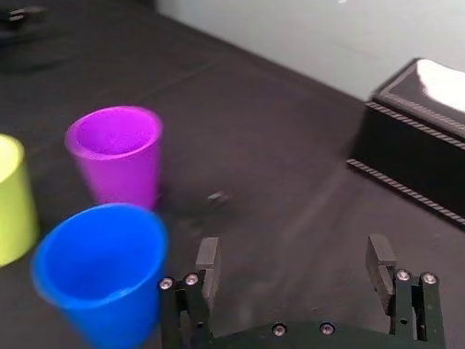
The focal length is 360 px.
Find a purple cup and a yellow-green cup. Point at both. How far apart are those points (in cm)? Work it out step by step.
Purple cup: pixel (114, 143), depth ~ 31.0 cm
Yellow-green cup: pixel (4, 212), depth ~ 23.7 cm
Gap across the image ~ 6.1 cm
Depth gap = 31.0 - 23.7 = 7.3 cm
Straight-line distance = sqrt(gap across the image**2 + depth gap**2) = sqrt(6.1**2 + 7.3**2) = 9.5 cm
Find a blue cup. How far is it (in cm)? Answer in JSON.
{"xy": [98, 264], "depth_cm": 23.7}
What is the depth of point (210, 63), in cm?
55.7
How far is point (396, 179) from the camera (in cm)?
36.7
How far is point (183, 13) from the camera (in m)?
1.065
